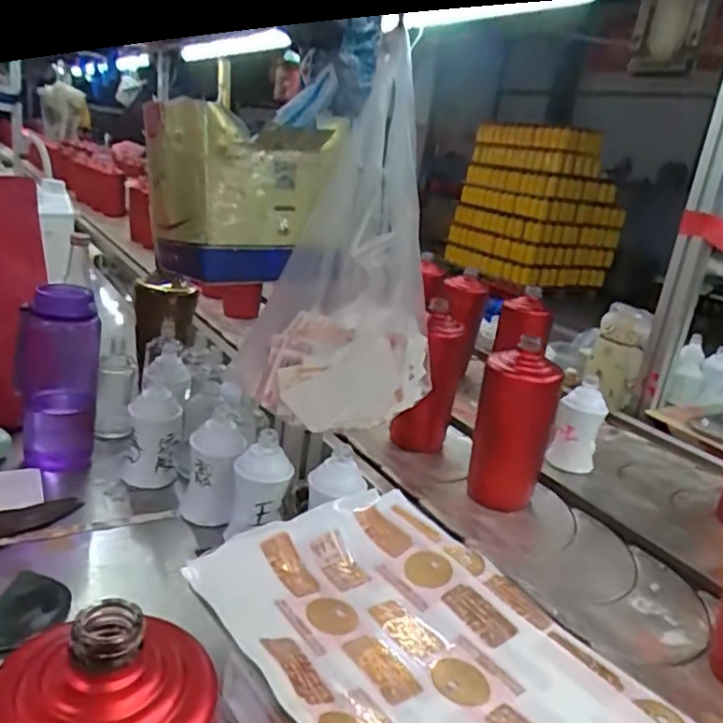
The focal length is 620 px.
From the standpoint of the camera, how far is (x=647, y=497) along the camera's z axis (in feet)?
2.622

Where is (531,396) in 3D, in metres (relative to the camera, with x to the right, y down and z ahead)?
(0.182, 0.038, 0.663)

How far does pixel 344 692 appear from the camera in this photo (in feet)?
1.291

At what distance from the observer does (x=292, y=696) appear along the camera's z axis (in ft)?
1.217

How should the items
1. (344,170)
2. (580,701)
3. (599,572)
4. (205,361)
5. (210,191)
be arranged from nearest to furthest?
(580,701) < (210,191) < (344,170) < (599,572) < (205,361)

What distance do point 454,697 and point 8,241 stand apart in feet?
1.915

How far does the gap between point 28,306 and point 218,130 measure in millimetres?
290

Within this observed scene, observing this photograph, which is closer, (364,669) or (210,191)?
(364,669)

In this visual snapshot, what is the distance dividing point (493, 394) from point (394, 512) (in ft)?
0.581

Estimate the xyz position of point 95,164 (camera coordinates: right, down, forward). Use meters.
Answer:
(-0.852, -0.630, 1.974)

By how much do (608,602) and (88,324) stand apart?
57.8 centimetres

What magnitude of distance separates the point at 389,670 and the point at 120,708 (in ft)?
0.808

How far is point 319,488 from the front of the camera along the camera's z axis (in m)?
0.579

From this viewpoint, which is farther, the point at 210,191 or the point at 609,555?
the point at 609,555

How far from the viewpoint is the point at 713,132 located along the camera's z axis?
905 mm

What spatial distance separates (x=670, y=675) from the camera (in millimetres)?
498

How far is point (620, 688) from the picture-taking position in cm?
42.8

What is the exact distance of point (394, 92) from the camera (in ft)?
1.710

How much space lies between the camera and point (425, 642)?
45.1 cm

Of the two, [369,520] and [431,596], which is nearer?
[431,596]

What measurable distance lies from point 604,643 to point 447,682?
183 millimetres

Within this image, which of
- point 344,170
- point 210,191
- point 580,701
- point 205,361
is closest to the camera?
point 580,701

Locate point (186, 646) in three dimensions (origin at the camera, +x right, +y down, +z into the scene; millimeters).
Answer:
(-74, 121, 261)
